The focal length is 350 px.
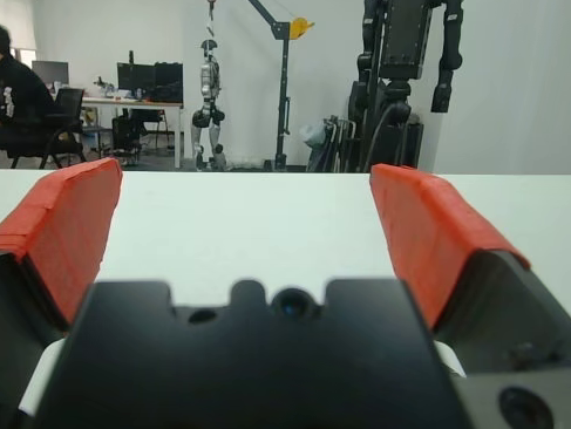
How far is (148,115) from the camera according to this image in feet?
11.24

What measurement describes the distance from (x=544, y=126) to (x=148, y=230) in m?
3.17

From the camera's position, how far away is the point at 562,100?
8.767 ft

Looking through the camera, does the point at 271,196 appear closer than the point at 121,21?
Yes

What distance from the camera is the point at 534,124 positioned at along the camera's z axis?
2.73m

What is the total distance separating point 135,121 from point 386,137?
247.5 centimetres

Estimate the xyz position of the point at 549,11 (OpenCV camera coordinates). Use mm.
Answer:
(1770, -1370, 2484)

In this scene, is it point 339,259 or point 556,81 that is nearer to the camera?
point 339,259

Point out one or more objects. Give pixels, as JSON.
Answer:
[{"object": "person", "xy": [5, 107]}, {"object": "hoist", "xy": [284, 84]}]

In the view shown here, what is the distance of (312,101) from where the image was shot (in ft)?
9.97

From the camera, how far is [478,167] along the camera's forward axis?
9.367ft

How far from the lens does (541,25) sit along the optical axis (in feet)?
8.26

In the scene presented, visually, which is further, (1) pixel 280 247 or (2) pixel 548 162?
(2) pixel 548 162

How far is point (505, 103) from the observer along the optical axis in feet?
8.84

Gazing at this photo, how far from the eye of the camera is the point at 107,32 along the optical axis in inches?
142.23

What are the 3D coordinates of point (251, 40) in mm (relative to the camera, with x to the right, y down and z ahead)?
(-278, -1430, 2842)

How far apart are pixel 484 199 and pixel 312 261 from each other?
41.1 cm

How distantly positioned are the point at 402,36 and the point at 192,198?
1586 mm
